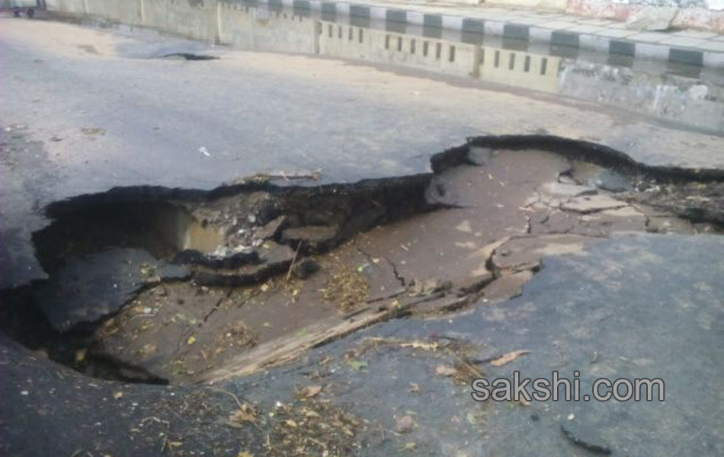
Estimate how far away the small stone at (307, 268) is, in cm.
340.4
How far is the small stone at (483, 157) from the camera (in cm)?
442.8
